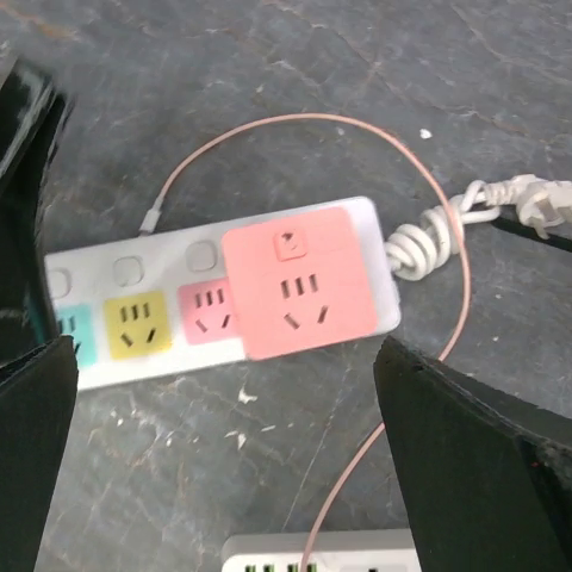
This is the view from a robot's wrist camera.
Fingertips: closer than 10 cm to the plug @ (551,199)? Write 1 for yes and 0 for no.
0
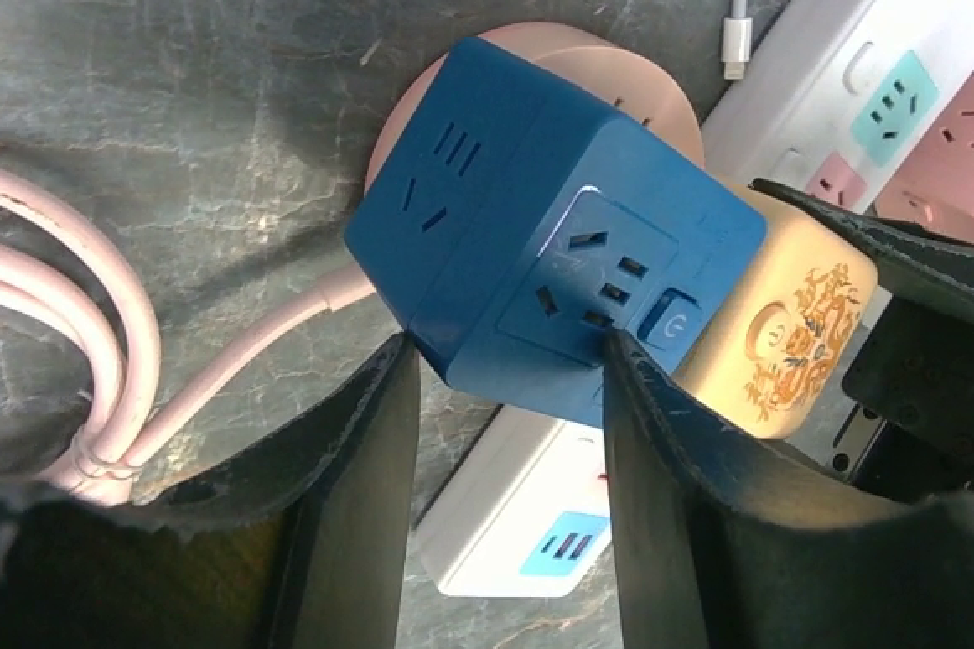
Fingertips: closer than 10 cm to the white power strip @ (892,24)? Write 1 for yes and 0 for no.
0
